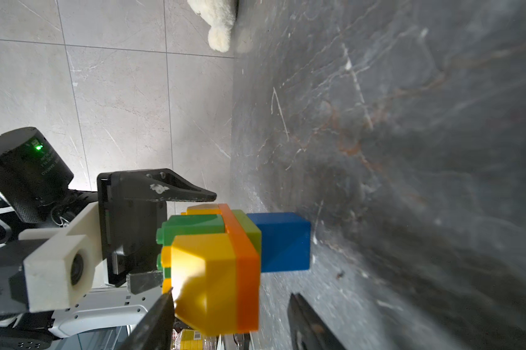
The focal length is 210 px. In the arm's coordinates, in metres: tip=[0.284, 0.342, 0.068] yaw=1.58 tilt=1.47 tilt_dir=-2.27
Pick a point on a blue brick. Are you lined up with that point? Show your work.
Blue brick: pixel (284, 228)
Spot straight below the gripper: (352, 299)
Gap right in the picture: about -0.035 m
Gap up in the picture: about 0.033 m
Picture right, in the arm's axes = (cos(yaw), sin(yaw)) = (cos(1.58), sin(1.58)) = (-0.009, 1.000)
Picture up, in the arm's axes = (-sin(yaw), cos(yaw)) = (-1.000, -0.009)
Move = gap right * picture right + gap up * picture up = -0.035 * (-0.009, 1.000) + 0.033 * (-1.000, -0.009) = (-0.033, -0.035) m
Goal = tip + move = (0.284, 0.342) + (-0.033, -0.035) = (0.251, 0.307) m
Distance to move = sqrt((-0.033)^2 + (-0.035)^2) = 0.048 m
Lined up (within 0.02 m)? 0.048 >= 0.02, so no
